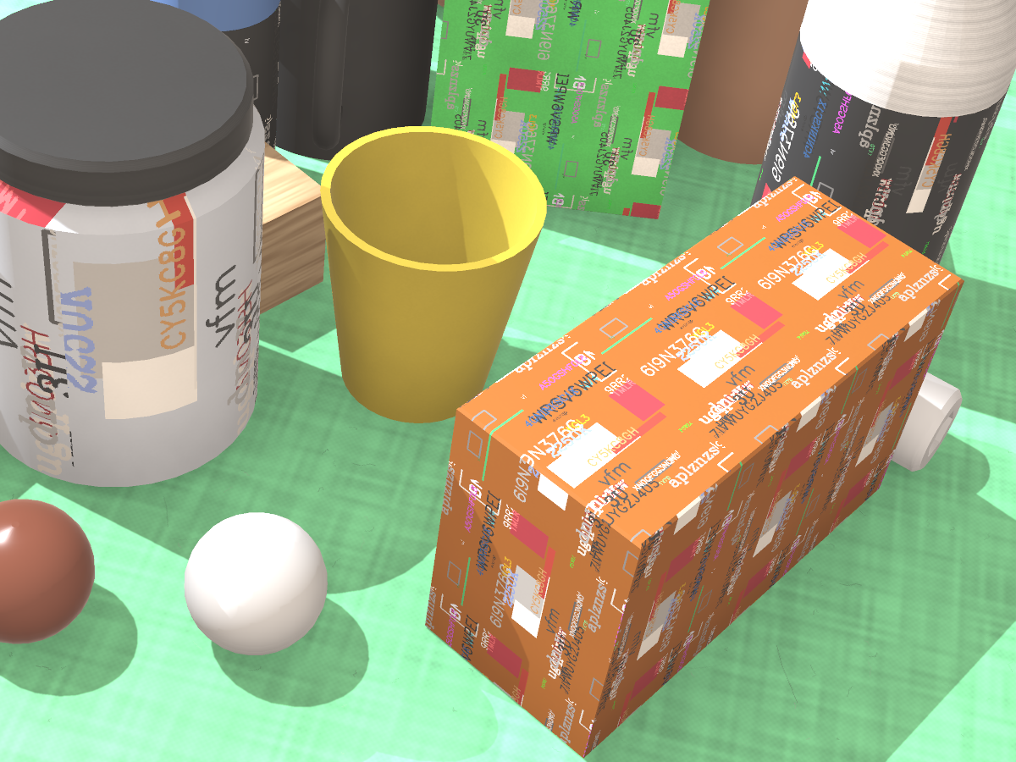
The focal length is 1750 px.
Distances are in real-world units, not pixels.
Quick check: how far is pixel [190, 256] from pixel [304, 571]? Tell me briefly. Best guess: 0.091 meters.
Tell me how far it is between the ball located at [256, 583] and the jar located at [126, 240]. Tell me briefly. ~0.098 meters
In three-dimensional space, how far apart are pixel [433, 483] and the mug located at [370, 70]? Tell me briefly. 0.169 meters
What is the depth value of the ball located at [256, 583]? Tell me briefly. Depth: 0.472 meters.
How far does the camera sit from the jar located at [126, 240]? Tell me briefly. It's 0.461 meters away.
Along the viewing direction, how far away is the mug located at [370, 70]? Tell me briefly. 0.635 meters from the camera.
